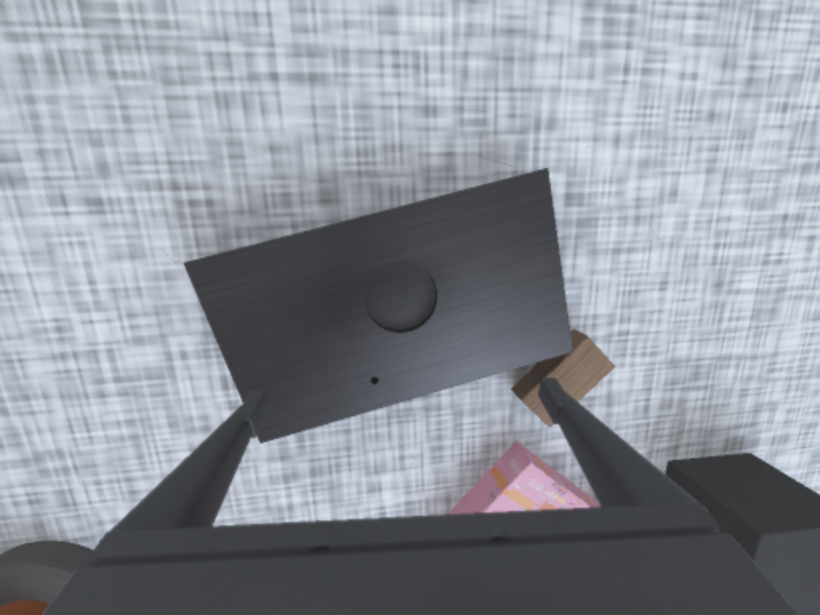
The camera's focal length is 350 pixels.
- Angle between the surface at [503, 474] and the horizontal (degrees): 89°
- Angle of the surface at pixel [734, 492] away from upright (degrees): 0°
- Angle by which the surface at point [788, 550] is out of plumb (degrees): 90°
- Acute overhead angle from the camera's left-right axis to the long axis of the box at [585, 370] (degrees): 45°
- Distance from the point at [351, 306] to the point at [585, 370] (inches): 6 inches
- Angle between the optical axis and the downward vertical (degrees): 16°
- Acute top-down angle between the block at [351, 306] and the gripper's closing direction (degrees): 13°
